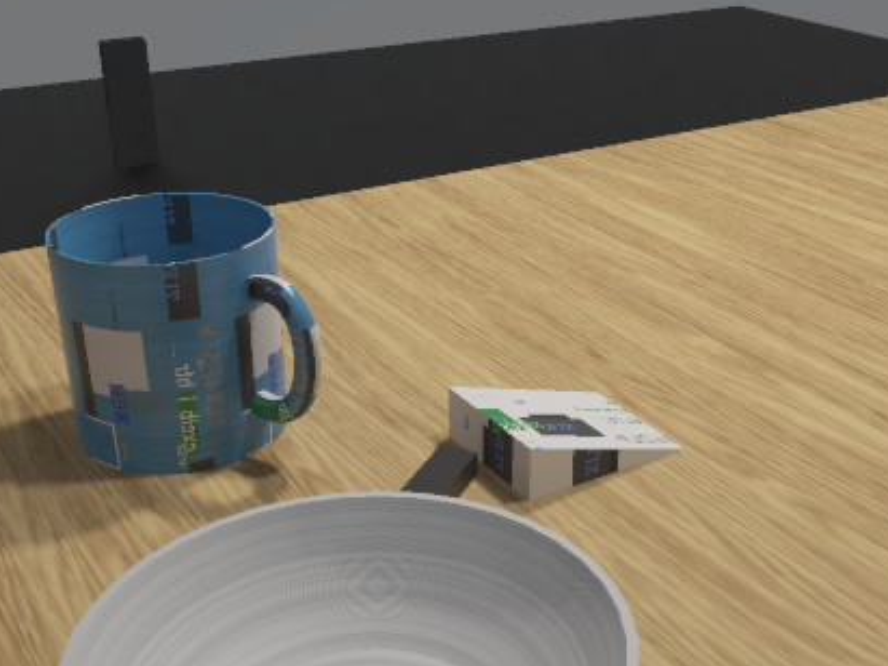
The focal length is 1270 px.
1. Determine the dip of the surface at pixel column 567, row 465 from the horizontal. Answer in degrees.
90
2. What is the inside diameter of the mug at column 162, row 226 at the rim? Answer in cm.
7.9
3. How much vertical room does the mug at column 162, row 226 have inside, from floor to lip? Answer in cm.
7.9
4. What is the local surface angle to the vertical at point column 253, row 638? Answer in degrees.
50
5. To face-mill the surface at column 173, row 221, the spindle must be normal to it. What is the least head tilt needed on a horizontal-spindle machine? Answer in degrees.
0
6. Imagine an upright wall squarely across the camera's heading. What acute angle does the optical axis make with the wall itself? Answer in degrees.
66
